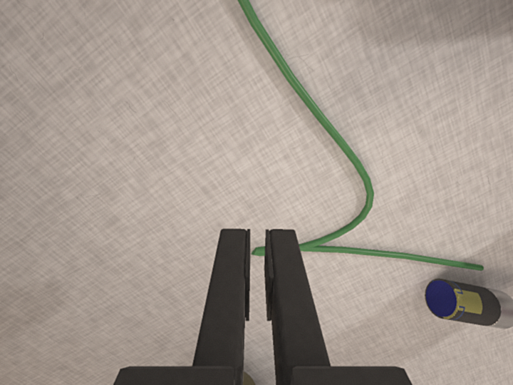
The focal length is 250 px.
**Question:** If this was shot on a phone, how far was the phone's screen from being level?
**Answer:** ~25°

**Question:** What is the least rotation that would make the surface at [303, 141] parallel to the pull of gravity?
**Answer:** ~90°

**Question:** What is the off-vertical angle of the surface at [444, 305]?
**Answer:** ~0°

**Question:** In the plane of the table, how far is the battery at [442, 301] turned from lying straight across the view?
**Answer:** ~15°

